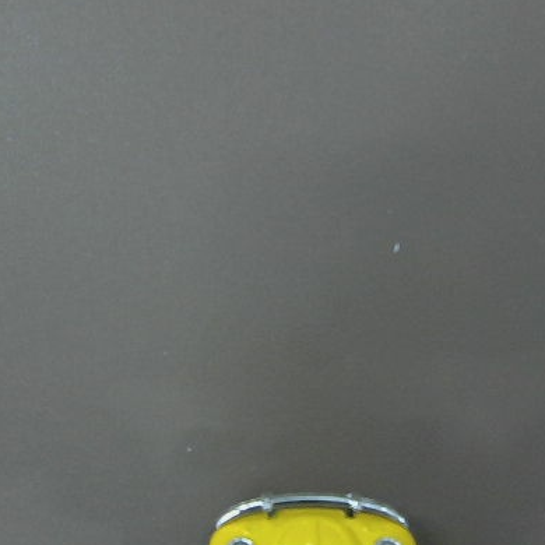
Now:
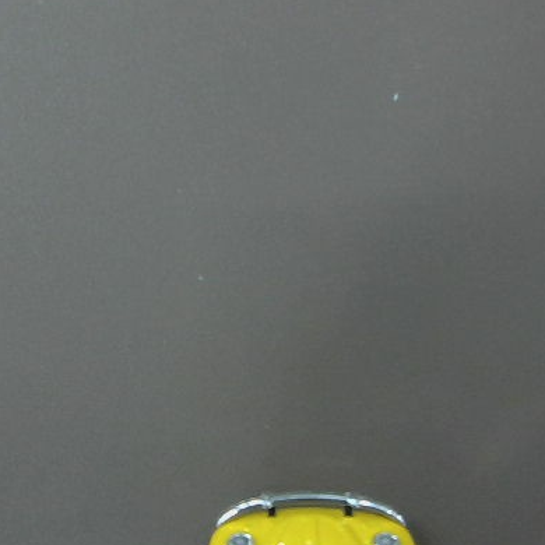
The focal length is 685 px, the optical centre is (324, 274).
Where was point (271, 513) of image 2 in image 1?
moved
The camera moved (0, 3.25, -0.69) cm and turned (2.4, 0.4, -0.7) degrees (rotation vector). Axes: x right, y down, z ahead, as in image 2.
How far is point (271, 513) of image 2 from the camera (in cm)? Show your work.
Match in image 1: it moved, so can't triangulate
Depth ≈ 15.6 cm
